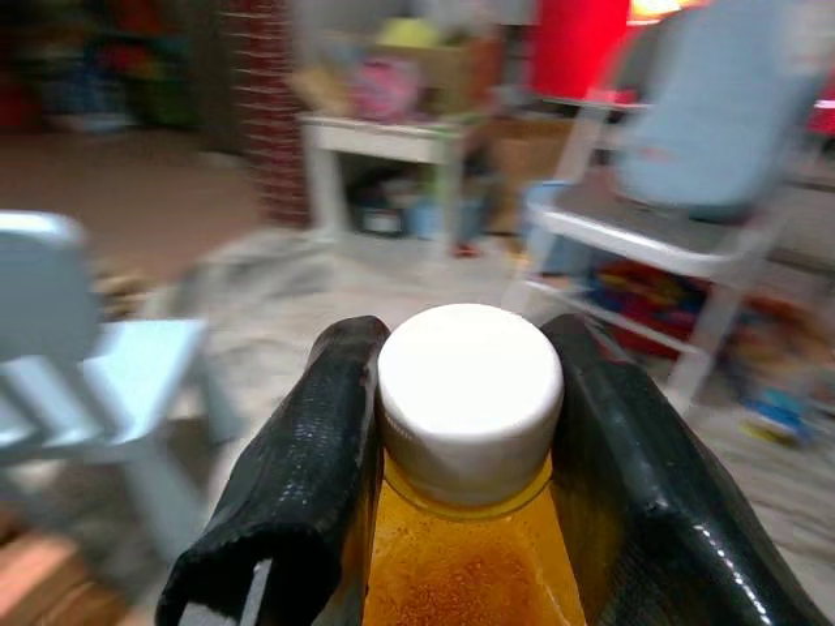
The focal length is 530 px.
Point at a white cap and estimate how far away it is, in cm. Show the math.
Location: (471, 374)
Endpoints: (384, 404), (557, 404)
Size in the image = 557 - 384 = 173 px
True size ≈ 2.3 cm
Depth = focal length * true size / size in the image = 530 * 2.3 / 173 = 7.0 cm
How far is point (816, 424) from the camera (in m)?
1.058
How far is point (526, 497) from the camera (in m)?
0.080
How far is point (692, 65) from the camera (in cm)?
101.0
